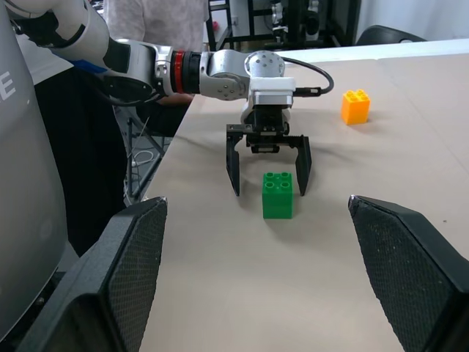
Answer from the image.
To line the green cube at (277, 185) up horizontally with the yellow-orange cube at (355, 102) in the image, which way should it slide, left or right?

right

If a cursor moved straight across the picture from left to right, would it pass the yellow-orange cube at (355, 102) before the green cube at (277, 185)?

no

